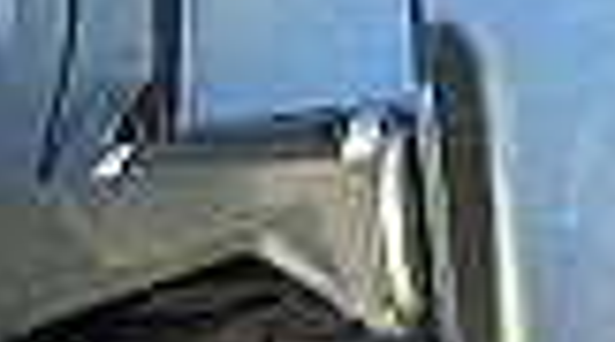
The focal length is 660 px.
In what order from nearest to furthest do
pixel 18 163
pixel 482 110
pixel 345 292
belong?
pixel 345 292 → pixel 482 110 → pixel 18 163

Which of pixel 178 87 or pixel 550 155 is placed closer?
pixel 550 155

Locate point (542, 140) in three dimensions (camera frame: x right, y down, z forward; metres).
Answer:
(0.134, -0.017, 0.370)

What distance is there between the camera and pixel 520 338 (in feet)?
1.207

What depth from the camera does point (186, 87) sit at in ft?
1.620

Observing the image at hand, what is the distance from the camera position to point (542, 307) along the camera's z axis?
36.4cm

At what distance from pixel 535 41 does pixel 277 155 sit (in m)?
0.163

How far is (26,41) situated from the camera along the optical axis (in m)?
0.524

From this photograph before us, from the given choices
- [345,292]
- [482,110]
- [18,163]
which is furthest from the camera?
[18,163]

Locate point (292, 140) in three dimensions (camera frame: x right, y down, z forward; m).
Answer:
(-0.007, -0.016, 0.349)

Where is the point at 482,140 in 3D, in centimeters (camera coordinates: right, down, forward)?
(10.3, -1.8, 38.4)

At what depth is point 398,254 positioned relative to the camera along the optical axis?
33.6 cm

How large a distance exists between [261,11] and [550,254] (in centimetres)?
26.3

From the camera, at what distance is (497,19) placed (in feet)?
1.266

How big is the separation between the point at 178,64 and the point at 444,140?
212 millimetres

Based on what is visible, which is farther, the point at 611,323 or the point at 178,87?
the point at 178,87

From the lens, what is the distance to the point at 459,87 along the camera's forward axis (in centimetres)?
39.1

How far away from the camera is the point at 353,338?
15.58 inches

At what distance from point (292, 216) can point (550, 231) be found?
180 mm

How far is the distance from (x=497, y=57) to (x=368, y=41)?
3.81 inches

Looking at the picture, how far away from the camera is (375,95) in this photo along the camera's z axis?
1.445 feet

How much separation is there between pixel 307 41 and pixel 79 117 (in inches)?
6.98
